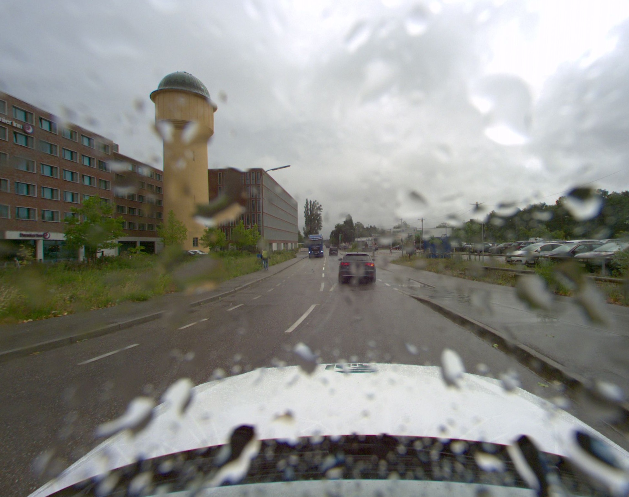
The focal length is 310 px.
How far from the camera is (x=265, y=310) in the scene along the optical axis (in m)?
8.14

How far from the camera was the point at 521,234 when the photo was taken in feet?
126

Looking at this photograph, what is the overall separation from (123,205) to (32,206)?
2340cm

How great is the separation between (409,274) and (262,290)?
9.39 metres

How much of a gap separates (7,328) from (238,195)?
244 ft

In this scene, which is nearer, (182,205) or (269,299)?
(269,299)

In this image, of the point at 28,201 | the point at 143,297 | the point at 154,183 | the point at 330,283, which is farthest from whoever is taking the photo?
the point at 154,183

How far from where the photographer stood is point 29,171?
43.5 meters

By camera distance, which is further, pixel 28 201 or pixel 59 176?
pixel 59 176

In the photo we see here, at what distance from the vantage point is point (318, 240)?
55.1 meters

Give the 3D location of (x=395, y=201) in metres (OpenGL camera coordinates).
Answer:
(8.04, 4.52, -29.80)

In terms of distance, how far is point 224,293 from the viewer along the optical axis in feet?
38.8

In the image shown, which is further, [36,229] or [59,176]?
[59,176]

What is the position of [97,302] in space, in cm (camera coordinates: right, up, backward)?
(-605, -151, -959)

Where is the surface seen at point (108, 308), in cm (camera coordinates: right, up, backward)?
(-551, -161, -918)

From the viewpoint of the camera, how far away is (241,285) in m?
14.2

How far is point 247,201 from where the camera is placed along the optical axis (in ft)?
262

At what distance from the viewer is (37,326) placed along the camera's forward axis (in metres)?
7.91

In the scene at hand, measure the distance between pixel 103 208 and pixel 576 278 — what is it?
26550mm

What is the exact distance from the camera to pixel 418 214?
29.4 m

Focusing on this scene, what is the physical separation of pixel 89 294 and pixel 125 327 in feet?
12.7

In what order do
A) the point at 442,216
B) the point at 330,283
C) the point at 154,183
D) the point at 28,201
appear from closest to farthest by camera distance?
the point at 330,283
the point at 442,216
the point at 28,201
the point at 154,183

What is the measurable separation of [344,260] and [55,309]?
9520 millimetres
